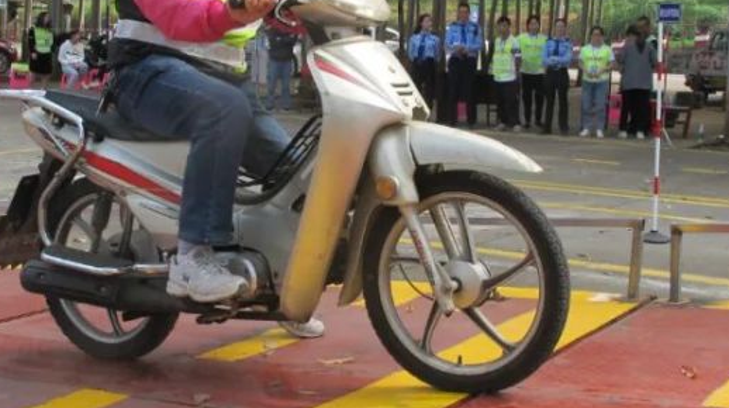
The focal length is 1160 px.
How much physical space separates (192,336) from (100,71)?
13.9 m

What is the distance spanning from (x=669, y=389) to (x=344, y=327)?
5.19 ft

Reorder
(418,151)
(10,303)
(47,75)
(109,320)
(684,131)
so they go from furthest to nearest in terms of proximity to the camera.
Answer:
(47,75)
(684,131)
(10,303)
(109,320)
(418,151)

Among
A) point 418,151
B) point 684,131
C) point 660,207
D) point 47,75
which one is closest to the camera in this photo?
point 418,151

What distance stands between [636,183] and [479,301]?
8.36m

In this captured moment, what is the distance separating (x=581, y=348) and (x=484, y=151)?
137 cm

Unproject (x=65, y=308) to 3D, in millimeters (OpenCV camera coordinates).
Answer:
(-1268, 444, 4901)

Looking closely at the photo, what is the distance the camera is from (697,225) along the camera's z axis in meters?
5.69

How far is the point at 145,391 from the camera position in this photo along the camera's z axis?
435 centimetres

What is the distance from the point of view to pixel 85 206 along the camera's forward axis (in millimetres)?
4690

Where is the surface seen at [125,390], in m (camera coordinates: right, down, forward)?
(-0.90, 0.70, 4.36)

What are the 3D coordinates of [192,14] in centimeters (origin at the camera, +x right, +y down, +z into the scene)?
(-58, -64, 388)

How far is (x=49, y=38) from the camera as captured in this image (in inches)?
933

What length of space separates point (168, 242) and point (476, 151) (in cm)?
123

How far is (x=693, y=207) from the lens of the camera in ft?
34.4

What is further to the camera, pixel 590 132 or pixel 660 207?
pixel 590 132

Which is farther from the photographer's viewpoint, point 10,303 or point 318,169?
point 10,303

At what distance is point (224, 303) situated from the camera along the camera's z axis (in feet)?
13.2

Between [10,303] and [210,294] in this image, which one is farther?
[10,303]

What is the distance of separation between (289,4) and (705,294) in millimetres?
3754

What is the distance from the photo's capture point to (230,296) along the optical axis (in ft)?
12.9

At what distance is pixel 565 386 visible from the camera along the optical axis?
14.0ft

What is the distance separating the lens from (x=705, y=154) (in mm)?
15007
